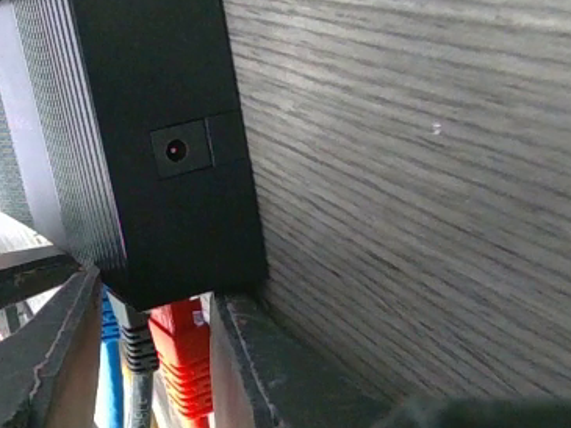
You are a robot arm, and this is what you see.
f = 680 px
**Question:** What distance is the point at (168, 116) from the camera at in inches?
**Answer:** 4.7

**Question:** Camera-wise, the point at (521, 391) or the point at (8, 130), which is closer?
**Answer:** point at (521, 391)

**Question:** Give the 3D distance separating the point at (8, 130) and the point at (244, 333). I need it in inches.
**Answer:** 4.6

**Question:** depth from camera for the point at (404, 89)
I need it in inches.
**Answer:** 3.6

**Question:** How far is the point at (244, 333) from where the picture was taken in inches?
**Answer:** 4.1

